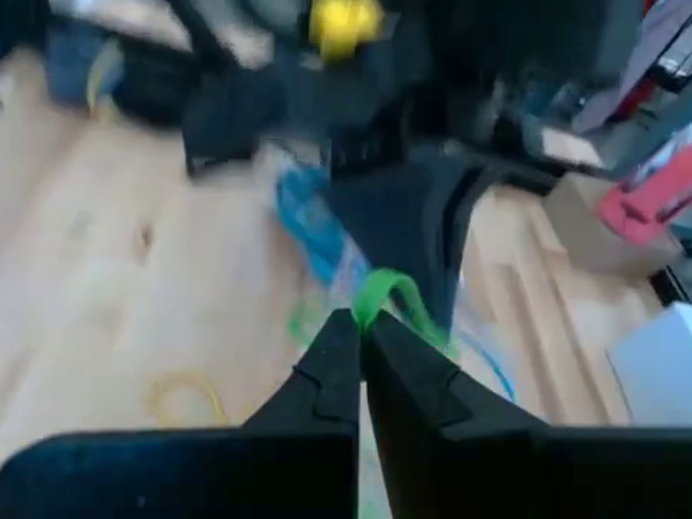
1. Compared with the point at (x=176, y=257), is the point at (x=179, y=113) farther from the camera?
Yes.
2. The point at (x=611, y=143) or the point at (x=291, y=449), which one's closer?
The point at (x=291, y=449).
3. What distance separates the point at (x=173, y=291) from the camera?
33.7 cm.
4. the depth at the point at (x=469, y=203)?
19.7 cm.
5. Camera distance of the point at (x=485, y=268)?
47.5 cm.
